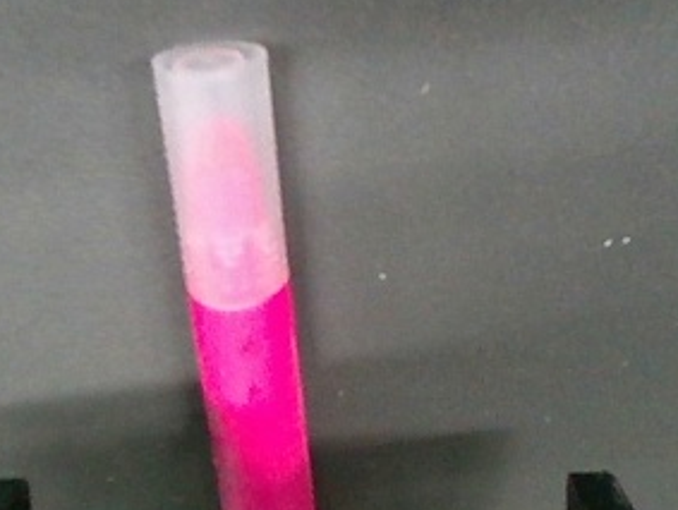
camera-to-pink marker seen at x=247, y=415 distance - 5.9 inches.
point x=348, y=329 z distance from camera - 6.1 inches.
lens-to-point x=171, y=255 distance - 5.7 inches.
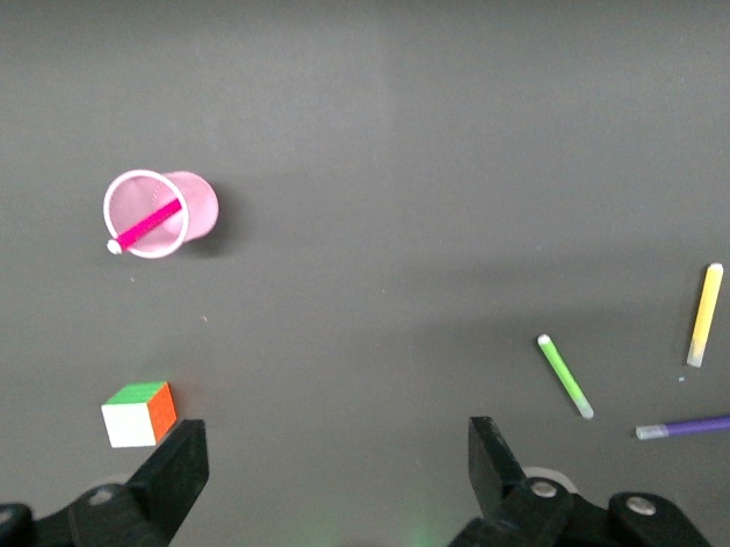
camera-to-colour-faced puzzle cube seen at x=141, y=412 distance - 22.4 inches.
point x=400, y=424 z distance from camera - 24.4 inches.
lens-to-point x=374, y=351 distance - 23.4 inches.
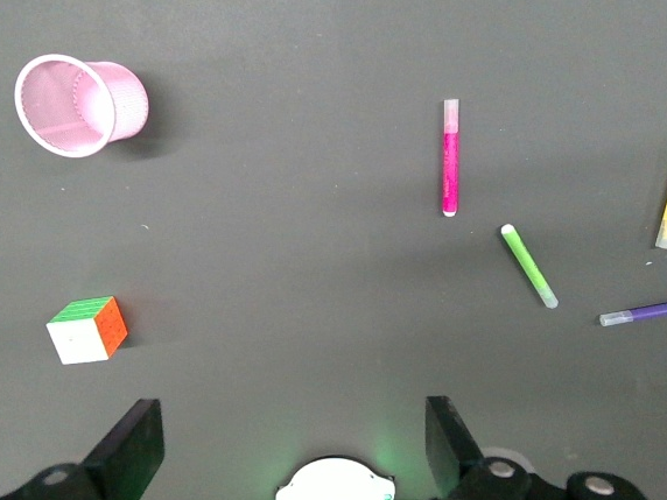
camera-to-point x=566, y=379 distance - 25.2 inches.
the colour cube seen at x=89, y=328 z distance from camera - 21.2 inches.
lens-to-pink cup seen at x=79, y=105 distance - 19.3 inches.
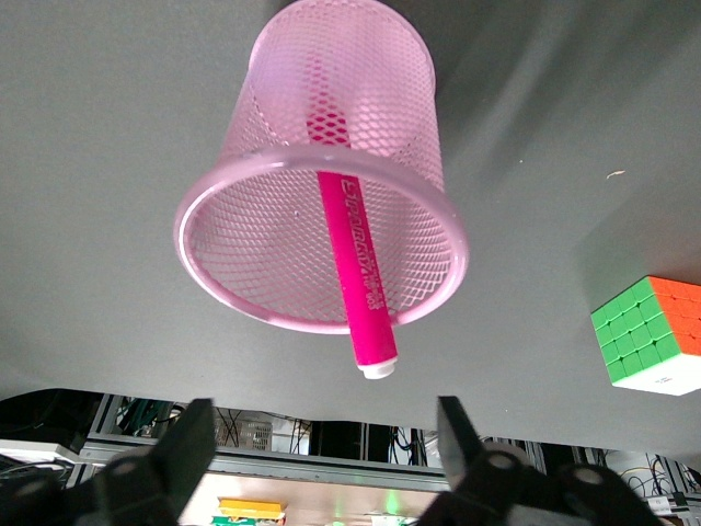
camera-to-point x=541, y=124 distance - 7.8 inches.
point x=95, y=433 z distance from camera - 42.1 inches.
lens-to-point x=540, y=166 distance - 8.6 inches.
